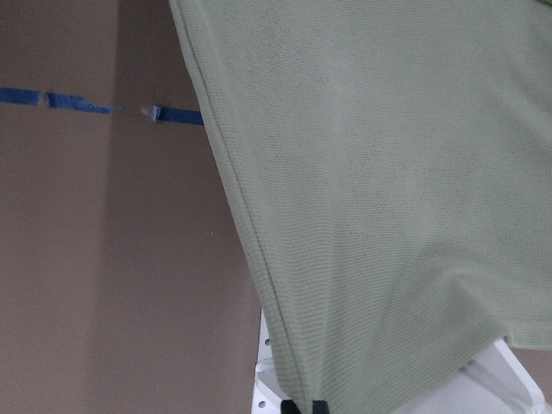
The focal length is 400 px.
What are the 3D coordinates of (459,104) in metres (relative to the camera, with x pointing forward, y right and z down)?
(0.330, 0.150, -0.086)

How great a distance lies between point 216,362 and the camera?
349 mm

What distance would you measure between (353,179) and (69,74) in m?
0.210

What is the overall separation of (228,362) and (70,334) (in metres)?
0.131

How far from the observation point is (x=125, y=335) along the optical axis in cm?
32.5

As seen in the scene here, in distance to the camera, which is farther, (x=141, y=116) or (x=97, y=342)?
(x=97, y=342)

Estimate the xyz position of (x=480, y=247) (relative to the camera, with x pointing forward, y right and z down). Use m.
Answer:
(0.290, 0.148, 0.028)

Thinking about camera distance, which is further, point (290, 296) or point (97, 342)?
point (97, 342)

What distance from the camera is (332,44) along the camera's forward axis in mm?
289

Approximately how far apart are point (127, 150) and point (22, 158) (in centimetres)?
7.0

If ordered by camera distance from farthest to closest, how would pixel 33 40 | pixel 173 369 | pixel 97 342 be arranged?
pixel 173 369 → pixel 97 342 → pixel 33 40

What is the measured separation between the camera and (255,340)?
354 millimetres

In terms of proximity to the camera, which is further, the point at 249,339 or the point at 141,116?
the point at 249,339

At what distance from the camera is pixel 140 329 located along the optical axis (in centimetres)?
32.6

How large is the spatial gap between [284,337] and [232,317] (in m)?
0.191

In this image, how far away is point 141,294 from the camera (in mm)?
322

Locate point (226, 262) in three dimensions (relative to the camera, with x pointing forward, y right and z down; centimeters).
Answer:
(33.5, -4.2, 4.4)

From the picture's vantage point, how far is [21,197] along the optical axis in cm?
28.7

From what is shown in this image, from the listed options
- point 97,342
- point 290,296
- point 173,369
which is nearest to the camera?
point 290,296

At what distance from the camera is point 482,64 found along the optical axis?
0.350m

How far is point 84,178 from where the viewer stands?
29.5cm

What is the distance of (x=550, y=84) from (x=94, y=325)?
0.453m

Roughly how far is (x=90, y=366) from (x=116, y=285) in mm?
71
